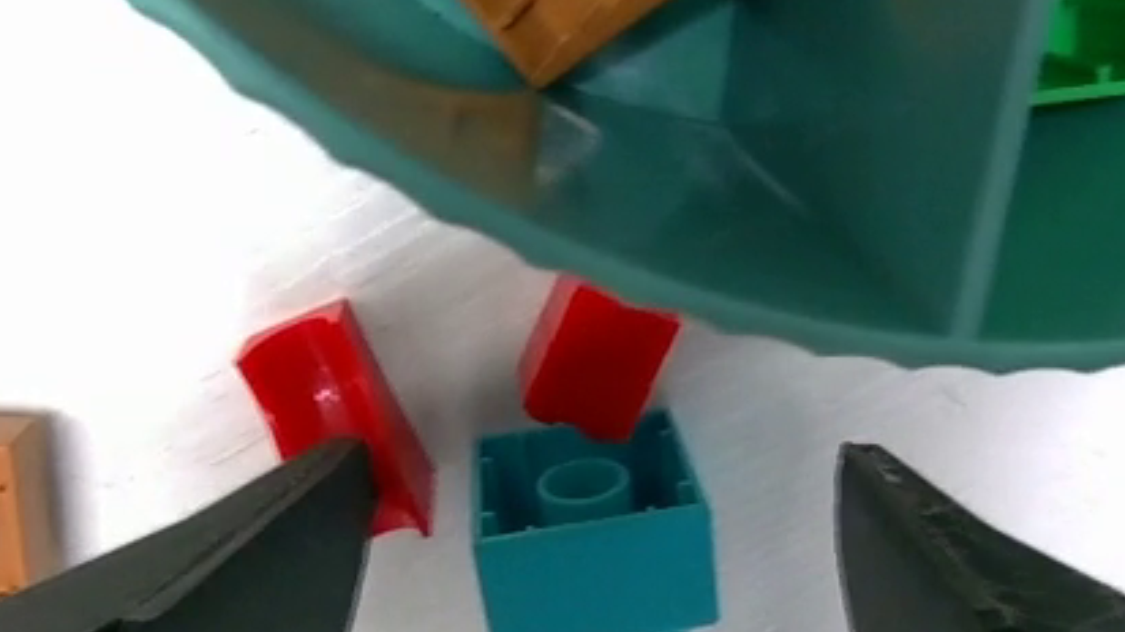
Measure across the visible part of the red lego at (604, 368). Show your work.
True span ≈ 1.8 cm
Edges: (533, 337), (653, 389)
Apparent span = √((653 − 533)² + (389 − 337)²) = 131 px
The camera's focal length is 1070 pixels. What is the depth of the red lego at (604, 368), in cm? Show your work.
Distance from the camera = focal length × true span / apparent span = 1070 × 1.8 / 131 = 14.7 cm
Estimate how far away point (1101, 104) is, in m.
0.11
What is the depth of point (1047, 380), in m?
0.18
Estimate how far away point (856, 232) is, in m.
0.08
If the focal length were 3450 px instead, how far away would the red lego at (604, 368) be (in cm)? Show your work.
Distance from the camera = focal length × true span / apparent span = 3450 × 1.8 / 131 = 47.4 cm
